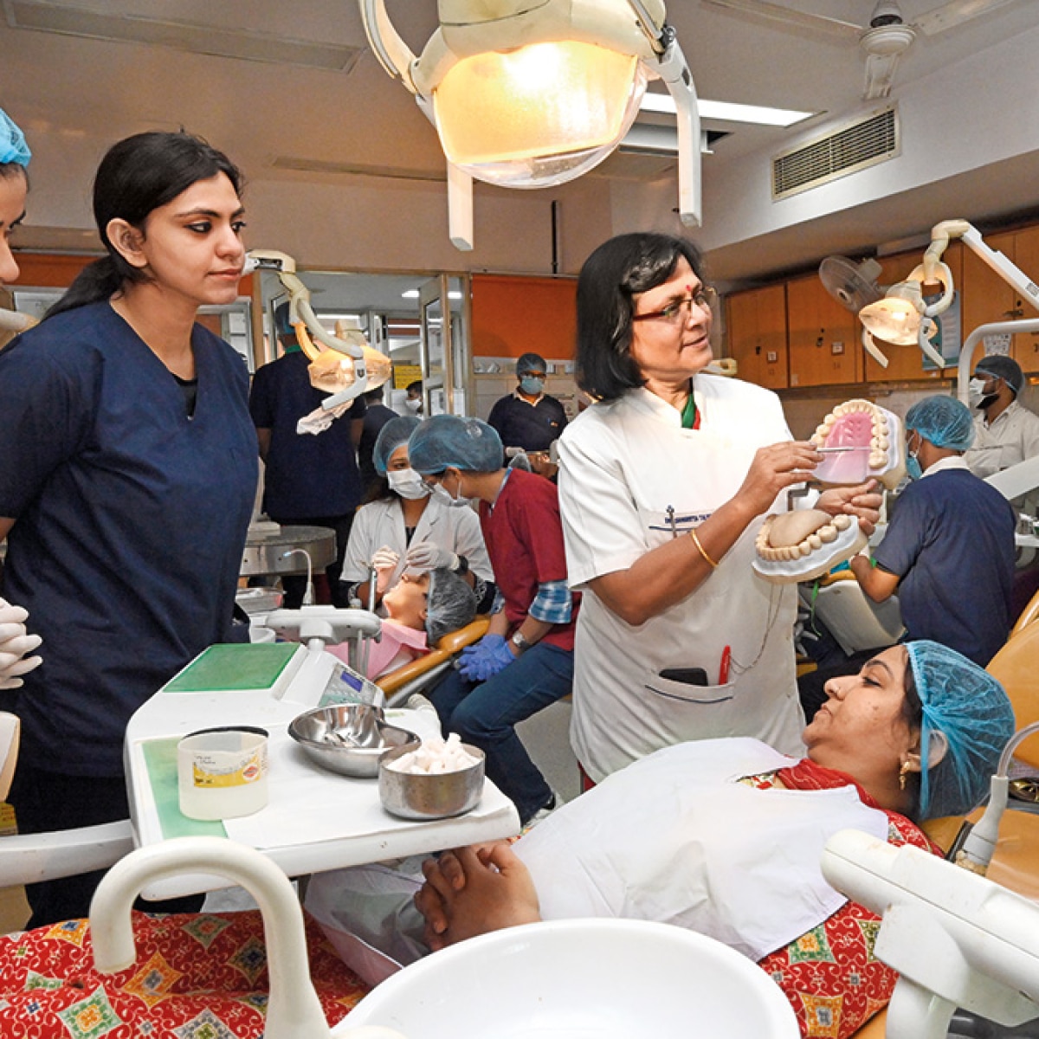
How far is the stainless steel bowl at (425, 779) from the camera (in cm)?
83.7
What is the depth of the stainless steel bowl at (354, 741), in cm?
100.7
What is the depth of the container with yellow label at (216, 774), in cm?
83.4
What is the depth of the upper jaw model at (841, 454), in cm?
161.4
